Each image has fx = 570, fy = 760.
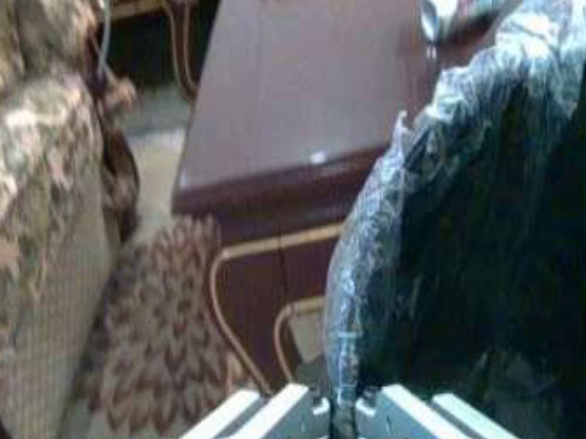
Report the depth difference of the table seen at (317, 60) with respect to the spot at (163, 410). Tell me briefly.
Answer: Something like -0.328 m.
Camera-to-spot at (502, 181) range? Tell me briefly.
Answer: Around 0.227 m.
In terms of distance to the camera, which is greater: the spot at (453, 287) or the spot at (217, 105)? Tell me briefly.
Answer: The spot at (217, 105) lies farther out.
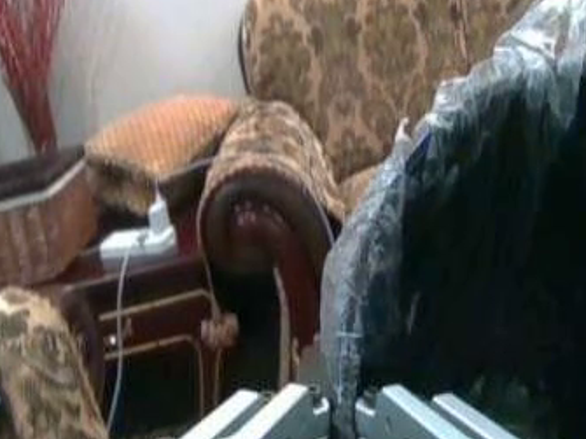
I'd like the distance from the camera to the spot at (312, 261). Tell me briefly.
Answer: The depth is 1.415 m.
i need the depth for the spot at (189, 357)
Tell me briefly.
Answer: I'd say 1.573 m.
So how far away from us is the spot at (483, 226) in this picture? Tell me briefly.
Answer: 0.250 m, roughly.
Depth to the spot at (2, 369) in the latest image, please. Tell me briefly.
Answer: I'd estimate 0.899 m.
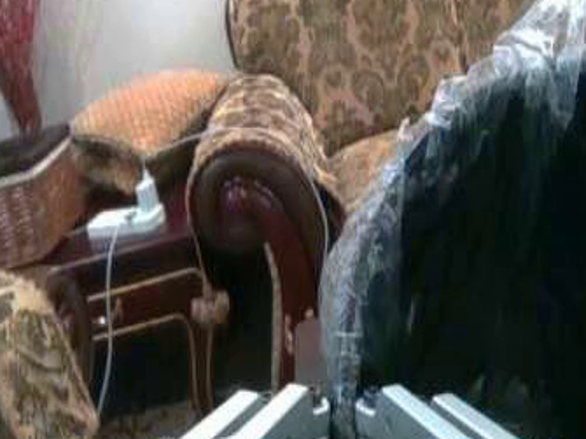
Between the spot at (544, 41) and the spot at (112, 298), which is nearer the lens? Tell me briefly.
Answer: The spot at (544, 41) is closest.
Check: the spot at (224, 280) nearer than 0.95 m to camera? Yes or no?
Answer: no
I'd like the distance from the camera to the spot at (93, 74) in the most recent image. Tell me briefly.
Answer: Around 2.184 m.
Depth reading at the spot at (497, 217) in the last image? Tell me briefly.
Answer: 0.252 m, roughly.
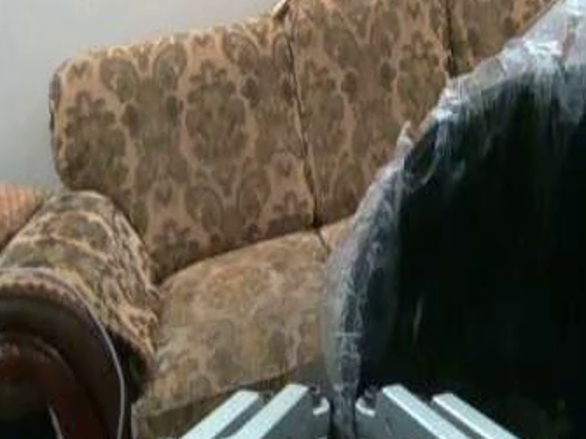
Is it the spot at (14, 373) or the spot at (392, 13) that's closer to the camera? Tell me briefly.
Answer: The closer one is the spot at (14, 373).
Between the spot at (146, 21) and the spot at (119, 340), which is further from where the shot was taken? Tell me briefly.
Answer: The spot at (146, 21) is deeper.
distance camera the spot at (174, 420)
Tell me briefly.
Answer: I'd estimate 1.173 m.
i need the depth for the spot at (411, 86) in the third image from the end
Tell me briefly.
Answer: Maybe 1.880 m.
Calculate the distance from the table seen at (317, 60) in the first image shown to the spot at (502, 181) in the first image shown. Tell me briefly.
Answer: Somewhere around 0.682 m.
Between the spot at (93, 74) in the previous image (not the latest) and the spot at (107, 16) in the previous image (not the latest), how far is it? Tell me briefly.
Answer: Straight line: 0.177 m.
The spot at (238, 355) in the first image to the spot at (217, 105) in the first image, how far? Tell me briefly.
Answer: Around 0.287 m.
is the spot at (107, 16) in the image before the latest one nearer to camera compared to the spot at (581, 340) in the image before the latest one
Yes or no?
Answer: no
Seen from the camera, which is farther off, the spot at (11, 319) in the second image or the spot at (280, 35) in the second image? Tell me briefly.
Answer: the spot at (280, 35) in the second image
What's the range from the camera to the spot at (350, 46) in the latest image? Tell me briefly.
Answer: Approximately 1.775 m.
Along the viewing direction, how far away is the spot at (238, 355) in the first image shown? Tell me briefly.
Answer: Looks like 0.877 m.
